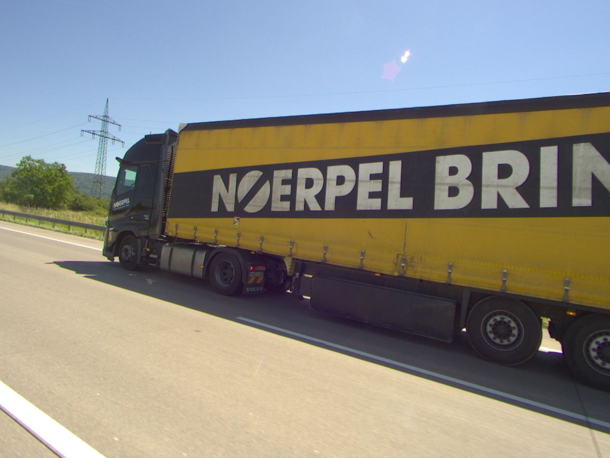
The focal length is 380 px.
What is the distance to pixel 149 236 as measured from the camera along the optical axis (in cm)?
1079

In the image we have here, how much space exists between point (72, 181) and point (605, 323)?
6638cm

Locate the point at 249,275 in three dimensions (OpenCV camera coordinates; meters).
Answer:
(-1.25, 1.02, 8.53)

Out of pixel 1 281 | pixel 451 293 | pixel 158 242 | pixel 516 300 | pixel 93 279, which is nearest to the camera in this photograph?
pixel 516 300

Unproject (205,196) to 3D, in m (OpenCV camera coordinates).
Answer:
(-2.39, -0.74, 9.13)

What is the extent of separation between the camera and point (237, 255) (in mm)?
9312

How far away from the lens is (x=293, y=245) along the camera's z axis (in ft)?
25.3

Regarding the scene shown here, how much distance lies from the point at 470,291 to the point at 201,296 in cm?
541

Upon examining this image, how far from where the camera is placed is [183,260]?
9542 mm

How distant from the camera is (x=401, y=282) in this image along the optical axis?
699cm

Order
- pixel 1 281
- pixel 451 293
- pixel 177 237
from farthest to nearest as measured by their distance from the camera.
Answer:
pixel 177 237, pixel 1 281, pixel 451 293

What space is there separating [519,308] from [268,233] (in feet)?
15.8

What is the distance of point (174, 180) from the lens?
9956 mm

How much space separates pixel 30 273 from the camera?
27.7 ft

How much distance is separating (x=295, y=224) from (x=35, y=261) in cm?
757

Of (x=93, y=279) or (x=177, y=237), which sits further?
(x=177, y=237)

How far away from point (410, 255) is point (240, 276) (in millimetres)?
3839

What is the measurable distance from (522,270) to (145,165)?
9557mm

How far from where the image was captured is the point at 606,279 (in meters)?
4.99

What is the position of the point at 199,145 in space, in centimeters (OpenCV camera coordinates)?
(-262, -201, 949)

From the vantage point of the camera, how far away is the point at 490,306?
6.18 meters

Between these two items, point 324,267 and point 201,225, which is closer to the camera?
point 324,267

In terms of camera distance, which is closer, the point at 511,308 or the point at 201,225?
the point at 511,308
